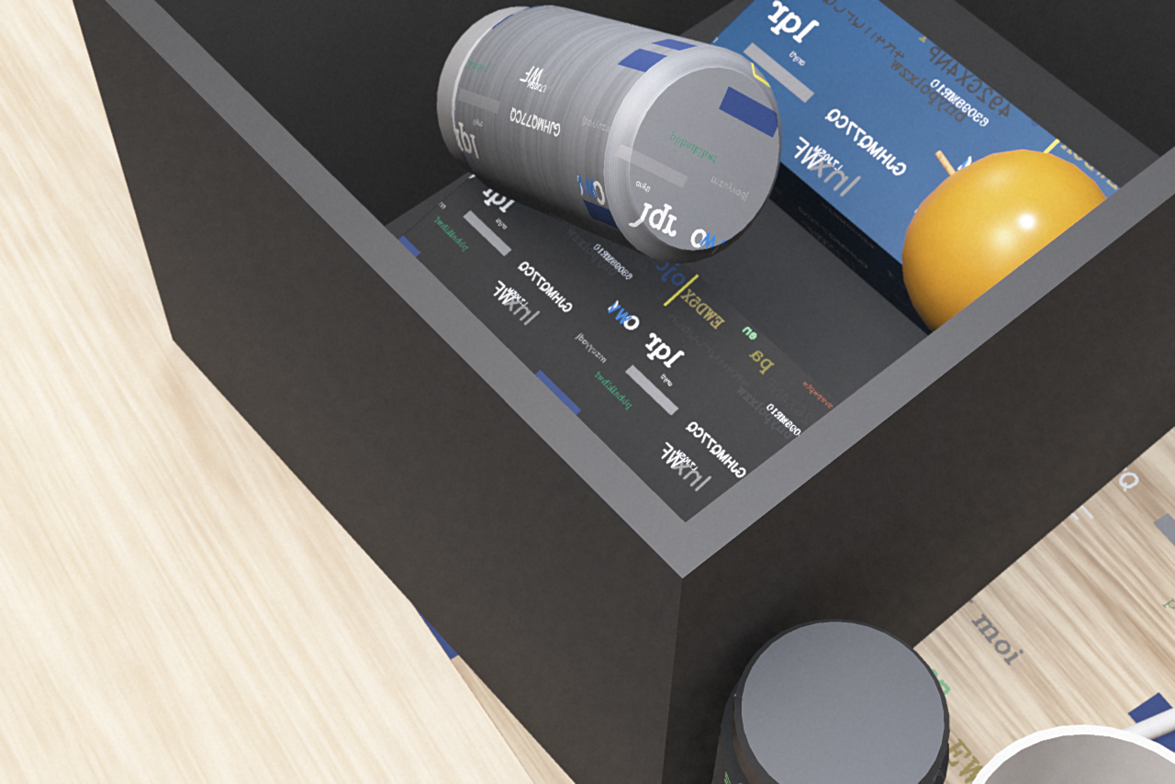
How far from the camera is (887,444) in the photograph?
0.56 metres

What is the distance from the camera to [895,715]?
570mm

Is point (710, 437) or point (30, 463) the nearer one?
point (710, 437)

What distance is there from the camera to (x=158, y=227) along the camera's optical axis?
2.419 feet

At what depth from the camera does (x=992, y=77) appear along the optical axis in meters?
0.90

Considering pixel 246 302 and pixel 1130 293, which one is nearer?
pixel 1130 293

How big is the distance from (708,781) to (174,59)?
29.6cm

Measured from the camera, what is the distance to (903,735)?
0.57 m

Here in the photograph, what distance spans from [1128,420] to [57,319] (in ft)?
1.43

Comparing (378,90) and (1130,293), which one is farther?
(378,90)

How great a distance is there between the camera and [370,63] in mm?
771

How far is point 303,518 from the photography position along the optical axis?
2.556ft

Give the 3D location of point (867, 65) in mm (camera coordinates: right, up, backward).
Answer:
(112, 131, -793)

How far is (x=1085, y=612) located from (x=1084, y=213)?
167mm

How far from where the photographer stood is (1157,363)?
71.3 cm

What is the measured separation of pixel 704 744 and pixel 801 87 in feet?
0.95

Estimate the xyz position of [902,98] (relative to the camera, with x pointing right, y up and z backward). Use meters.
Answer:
(0.125, 0.116, -0.784)
